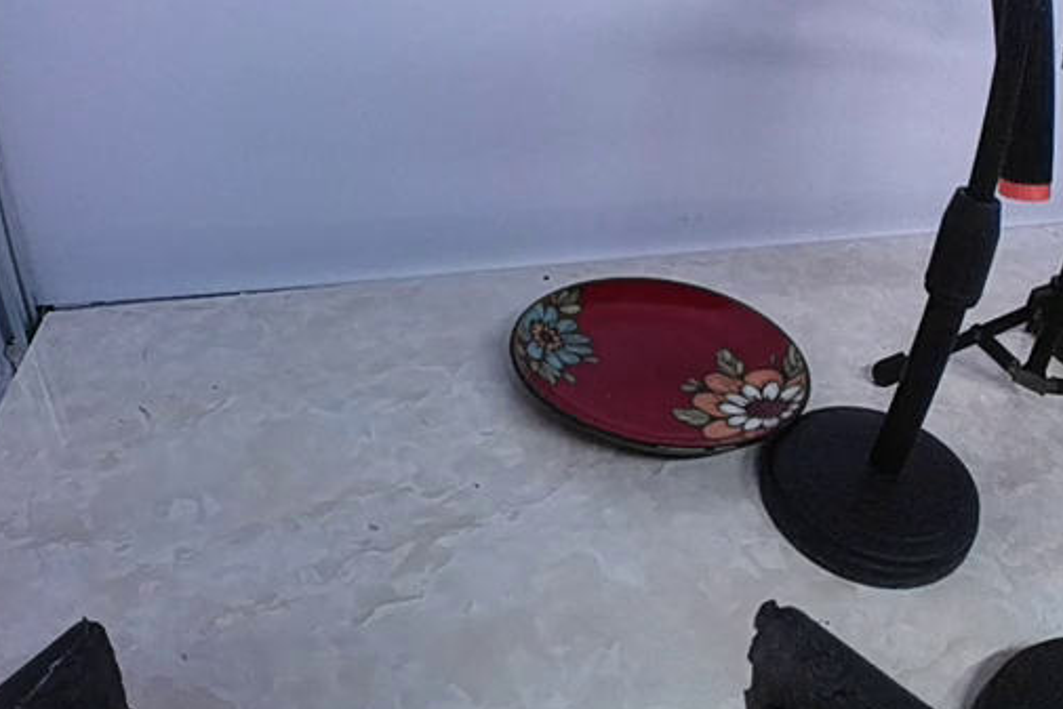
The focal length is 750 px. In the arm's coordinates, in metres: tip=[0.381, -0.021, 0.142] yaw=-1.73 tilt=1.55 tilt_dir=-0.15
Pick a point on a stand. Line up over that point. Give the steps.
Stand: pixel (872, 497)
Where the gripper would land: below the image
Error right in the image ~ 0.186 m
Error up in the image ~ 0.140 m
Image right, in the arm's axes = (cos(yaw), sin(yaw)) = (cos(-1.73), sin(-1.73)) = (-0.159, -0.987)
Image up, in the arm's axes = (-sin(yaw), cos(yaw)) = (0.987, -0.159)
Move = error right * image right + error up * image up = 0.186 * (-0.159, -0.987) + 0.140 * (0.987, -0.159) = (0.109, -0.206) m
Goal = tip + move = (0.381, -0.021) + (0.109, -0.206) = (0.490, -0.227) m
Distance to move = sqrt(0.109**2 + (-0.206)**2) = 0.233 m
Lined up before the move (within 0.02 m)? 0.233 >= 0.02, so no
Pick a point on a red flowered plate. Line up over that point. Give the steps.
Red flowered plate: pixel (666, 369)
Where the gripper would land: below the image
Error right in the image ~ 0.122 m
Error up in the image ~ 0.258 m
Image right, in the arm's axes = (cos(yaw), sin(yaw)) = (cos(-1.73), sin(-1.73)) = (-0.159, -0.987)
Image up, in the arm's axes = (-sin(yaw), cos(yaw)) = (0.987, -0.159)
Move = error right * image right + error up * image up = 0.122 * (-0.159, -0.987) + 0.258 * (0.987, -0.159) = (0.235, -0.161) m
Goal = tip + move = (0.381, -0.021) + (0.235, -0.161) = (0.616, -0.182) m
Distance to move = sqrt(0.235**2 + (-0.161)**2) = 0.285 m
Lined up before the move (within 0.02 m)? 0.285 >= 0.02, so no
